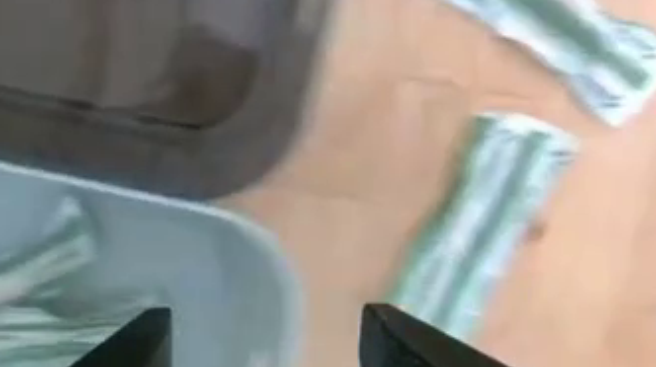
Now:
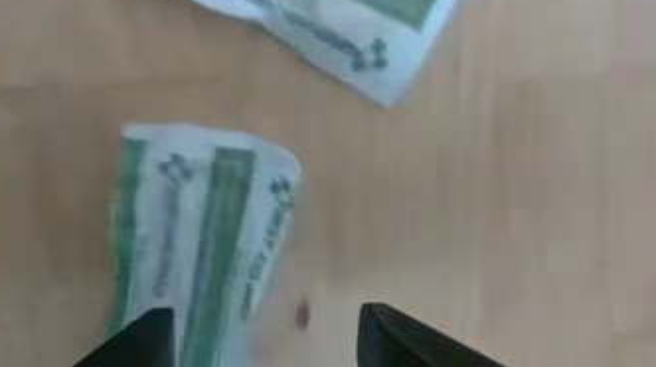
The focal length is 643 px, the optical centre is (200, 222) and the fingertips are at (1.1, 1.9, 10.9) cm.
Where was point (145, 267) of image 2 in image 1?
[473, 183]
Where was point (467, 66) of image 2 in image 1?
out of view
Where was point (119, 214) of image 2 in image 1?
[465, 154]
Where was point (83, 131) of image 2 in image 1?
[463, 107]
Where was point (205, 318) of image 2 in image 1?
[494, 216]
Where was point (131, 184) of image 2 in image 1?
[478, 140]
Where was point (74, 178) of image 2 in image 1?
[448, 131]
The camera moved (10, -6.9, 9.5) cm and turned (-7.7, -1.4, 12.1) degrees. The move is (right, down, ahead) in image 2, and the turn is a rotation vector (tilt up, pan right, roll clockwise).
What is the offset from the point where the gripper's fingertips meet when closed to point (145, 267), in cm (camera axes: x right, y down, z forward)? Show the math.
Match in image 1: (473, 183)
Lens distortion: small
Without the rotation = (473, 183) rotated by (7.7, 1.4, -12.1) degrees = (474, 34)
Parallax in x = 474 - 145 = 329 px
Pixels from centre = 474 - 200 = 274 px
Depth = (focal length * move right - pixels from centre * move ahead) / parallax = (643 * 10 - 274 * 9.5) / 329 = (6430 - 2603) / 329 = 3827 / 329 = 11.6 cm
Right of the camera = (x - centre x) * depth / focal length = (145 - 200) * 11.6 / 643 = -1.0 cm
Down from the camera = (y - centre y) * depth / focal length = (267 - 222) * 11.6 / 643 = 0.8 cm
Offset = (right, down, depth) - fingertips = (-1.0, 0.8, 11.6) - (1.1, 1.9, 10.9) = (-2.1, -1.1, 0.7) cm
Between the fingers? maybe
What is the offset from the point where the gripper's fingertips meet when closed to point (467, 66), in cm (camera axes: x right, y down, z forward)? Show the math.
Match in image 1: out of view, so can't triangulate
Depth by eye: about 10.6 cm
Right of the camera = (x - centre x) * depth / focal length = (467 - 200) * 10.6 / 643 = 4.4 cm
Down from the camera = (y - centre y) * depth / focal length = (66 - 222) * 10.6 / 643 = -2.6 cm
Offset = (right, down, depth) - fingertips = (4.4, -2.6, 10.6) - (1.1, 1.9, 10.9) = (3.3, -4.5, -0.3) cm
Between the fingers? no
